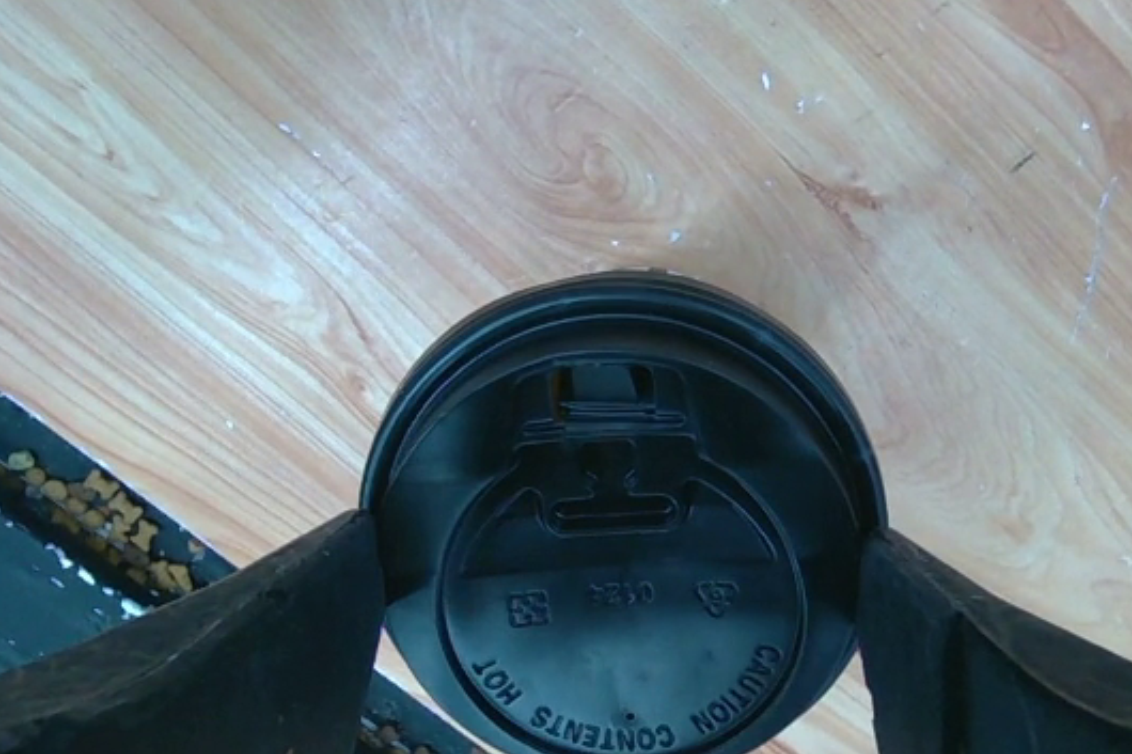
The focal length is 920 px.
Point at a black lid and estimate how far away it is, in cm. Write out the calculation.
Location: (622, 494)
Opposite edges: (386, 573), (876, 477)
Apparent size = sqrt((876 - 386)^2 + (573 - 477)^2) = 499 px
Physical size: about 7.8 cm
Distance from the camera = focal length * physical size / apparent size = 920 * 7.8 / 499 = 14.4 cm
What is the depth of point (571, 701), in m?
0.148
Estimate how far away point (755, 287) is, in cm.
24.9
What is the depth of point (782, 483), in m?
0.138
